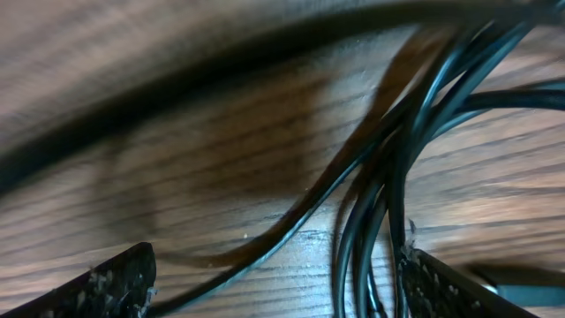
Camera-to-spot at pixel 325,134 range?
9.4 cm.
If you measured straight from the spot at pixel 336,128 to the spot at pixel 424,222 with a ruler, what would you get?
4.8 cm.
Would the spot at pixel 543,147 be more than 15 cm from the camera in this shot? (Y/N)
N.
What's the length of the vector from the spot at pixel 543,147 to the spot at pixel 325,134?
7.3 cm.
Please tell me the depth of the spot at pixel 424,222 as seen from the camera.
10.4 cm.
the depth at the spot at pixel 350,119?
9.3 cm.
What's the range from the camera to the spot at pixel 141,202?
10.3 cm.
